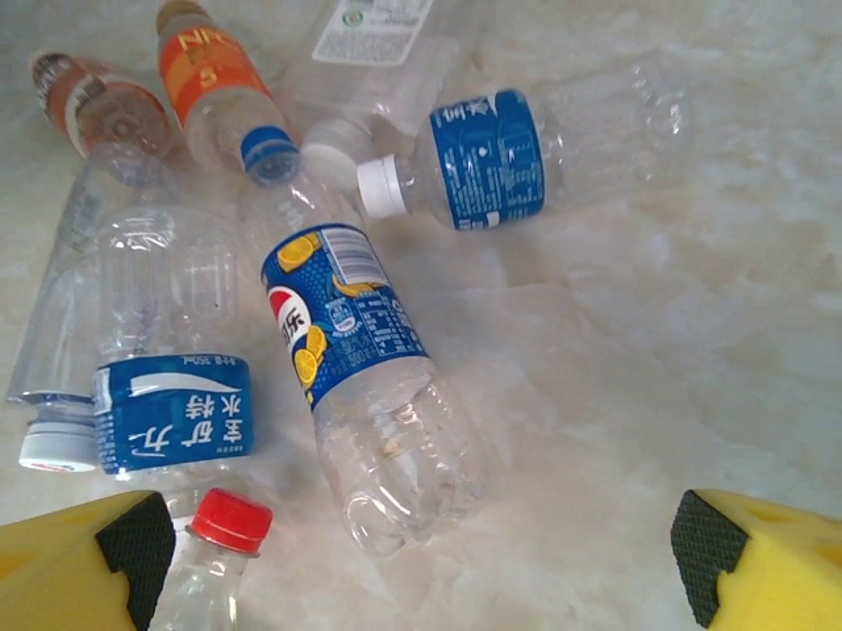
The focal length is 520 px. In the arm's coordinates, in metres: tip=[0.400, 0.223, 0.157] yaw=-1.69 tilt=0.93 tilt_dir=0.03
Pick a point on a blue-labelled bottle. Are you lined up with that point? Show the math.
Blue-labelled bottle: at (497, 157)
Going straight down, the gripper lands at: (489, 551)
Gap right in the image ≈ 0.019 m
Gap up in the image ≈ 0.162 m
Image right, in the arm's axes = (cos(yaw), sin(yaw)) = (cos(-1.69), sin(-1.69)) = (-0.119, -0.993)
Image up, in the arm's axes = (-sin(yaw), cos(yaw)) = (0.993, -0.119)
Move = gap right × image right + gap up × image up = 0.019 × (-0.119, -0.993) + 0.162 × (0.993, -0.119) = (0.159, -0.038) m
Goal = tip + move = (0.400, 0.223) + (0.159, -0.038) = (0.559, 0.185) m
Length of the move = √(0.159² + (-0.038)²) = 0.163 m
Lined up (within 0.02 m)? 0.163 ≥ 0.02, so no
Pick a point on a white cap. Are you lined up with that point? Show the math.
White cap: at (378, 180)
Going straight down, the gripper lands at: (489, 551)
Gap right in the image ≈ -0.041 m
Gap up in the image ≈ 0.168 m
Image right, in the arm's axes = (cos(yaw), sin(yaw)) = (cos(-1.69), sin(-1.69)) = (-0.119, -0.993)
Image up, in the arm's axes = (-sin(yaw), cos(yaw)) = (0.993, -0.119)
Move = gap right × image right + gap up × image up = -0.041 × (-0.119, -0.993) + 0.168 × (0.993, -0.119) = (0.172, 0.021) m
Goal = tip + move = (0.400, 0.223) + (0.172, 0.021) = (0.572, 0.244) m
Length of the move = √(0.172² + 0.021²) = 0.173 m
Lined up (within 0.02 m)? 0.173 ≥ 0.02, so no
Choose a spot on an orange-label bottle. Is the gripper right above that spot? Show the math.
Orange-label bottle: at (203, 62)
Going straight down, the gripper lands at: (489, 551)
Gap right in the image ≈ -0.145 m
Gap up in the image ≈ 0.259 m
Image right, in the arm's axes = (cos(yaw), sin(yaw)) = (cos(-1.69), sin(-1.69)) = (-0.119, -0.993)
Image up, in the arm's axes = (-sin(yaw), cos(yaw)) = (0.993, -0.119)
Move = gap right × image right + gap up × image up = -0.145 × (-0.119, -0.993) + 0.259 × (0.993, -0.119) = (0.274, 0.113) m
Goal = tip + move = (0.400, 0.223) + (0.274, 0.113) = (0.674, 0.336) m
Length of the move = √(0.274² + 0.113²) = 0.296 m
Lined up (within 0.02 m)? 0.296 ≥ 0.02, so no
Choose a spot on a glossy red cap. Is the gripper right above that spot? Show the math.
Glossy red cap: at (229, 519)
Going straight down, the gripper lands at: (489, 551)
Gap right in the image ≈ -0.100 m
Gap up in the image ≈ 0.010 m
Image right, in the arm's axes = (cos(yaw), sin(yaw)) = (cos(-1.69), sin(-1.69)) = (-0.119, -0.993)
Image up, in the arm's axes = (-sin(yaw), cos(yaw)) = (0.993, -0.119)
Move = gap right × image right + gap up × image up = -0.100 × (-0.119, -0.993) + 0.010 × (0.993, -0.119) = (0.022, 0.098) m
Goal = tip + move = (0.400, 0.223) + (0.022, 0.098) = (0.422, 0.321) m
Length of the move = √(0.022² + 0.098²) = 0.100 m
Lined up (within 0.02 m)? 0.100 ≥ 0.02, so no
